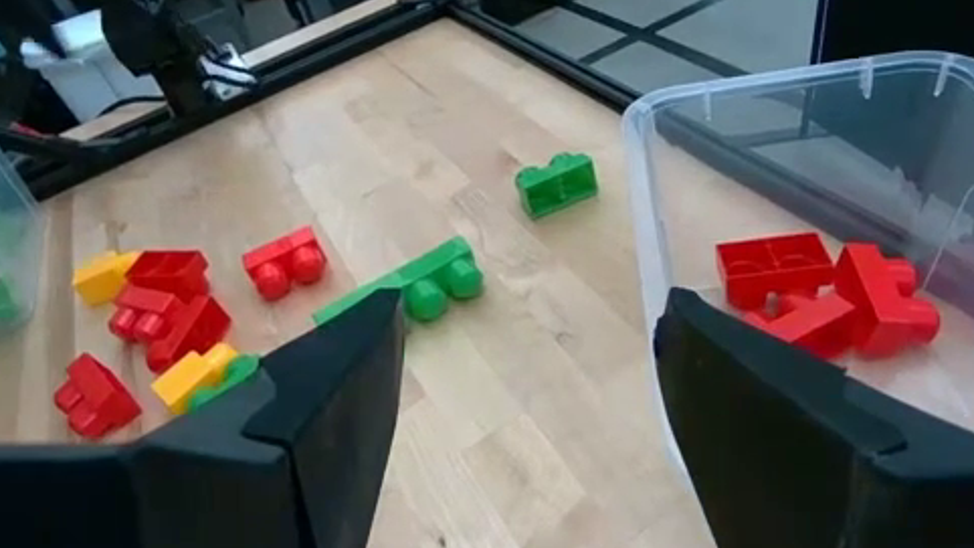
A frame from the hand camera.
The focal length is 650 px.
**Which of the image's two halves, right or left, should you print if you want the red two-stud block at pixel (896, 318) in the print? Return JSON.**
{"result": "right"}

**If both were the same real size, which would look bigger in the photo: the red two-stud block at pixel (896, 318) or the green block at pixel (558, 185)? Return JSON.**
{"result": "the red two-stud block"}

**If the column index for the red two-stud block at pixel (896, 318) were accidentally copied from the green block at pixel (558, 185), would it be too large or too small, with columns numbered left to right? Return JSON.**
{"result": "too small"}

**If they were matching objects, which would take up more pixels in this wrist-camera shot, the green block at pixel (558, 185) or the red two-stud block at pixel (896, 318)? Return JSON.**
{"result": "the red two-stud block"}

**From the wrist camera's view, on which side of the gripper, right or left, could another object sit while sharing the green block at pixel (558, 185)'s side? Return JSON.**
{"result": "right"}

